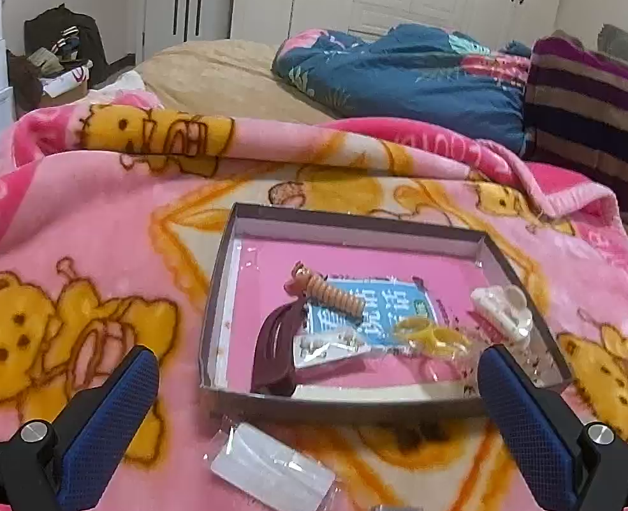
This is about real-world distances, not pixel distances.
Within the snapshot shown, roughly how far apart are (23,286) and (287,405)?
274mm

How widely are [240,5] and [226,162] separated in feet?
7.59

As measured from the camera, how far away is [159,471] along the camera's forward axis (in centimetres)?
21.1

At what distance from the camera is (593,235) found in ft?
1.86

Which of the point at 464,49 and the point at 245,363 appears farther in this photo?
the point at 464,49

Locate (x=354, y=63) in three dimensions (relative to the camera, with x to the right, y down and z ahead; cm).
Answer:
(8.7, -41.6, 77.9)

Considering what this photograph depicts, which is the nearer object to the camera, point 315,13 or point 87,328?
point 87,328

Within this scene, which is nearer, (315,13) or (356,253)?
(356,253)

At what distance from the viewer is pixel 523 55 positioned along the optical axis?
1.10 m

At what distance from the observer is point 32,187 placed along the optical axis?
1.099ft

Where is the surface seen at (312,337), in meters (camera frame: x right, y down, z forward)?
(-0.001, 0.066, 0.310)

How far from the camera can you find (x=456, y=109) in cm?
68.1

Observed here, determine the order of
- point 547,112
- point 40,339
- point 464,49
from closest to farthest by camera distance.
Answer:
point 40,339, point 547,112, point 464,49

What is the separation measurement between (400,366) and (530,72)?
2.250 ft

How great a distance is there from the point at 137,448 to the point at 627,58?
253.9 cm

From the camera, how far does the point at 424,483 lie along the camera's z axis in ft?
0.78

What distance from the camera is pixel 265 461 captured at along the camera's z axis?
0.726 feet

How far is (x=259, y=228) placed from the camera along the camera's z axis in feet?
1.39

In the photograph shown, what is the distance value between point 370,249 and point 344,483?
27.0cm

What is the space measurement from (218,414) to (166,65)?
1104mm

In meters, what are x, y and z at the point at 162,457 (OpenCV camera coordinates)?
(-0.100, 0.133, 0.220)

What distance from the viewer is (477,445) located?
0.26 metres

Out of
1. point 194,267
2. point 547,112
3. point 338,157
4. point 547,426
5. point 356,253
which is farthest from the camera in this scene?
point 547,112
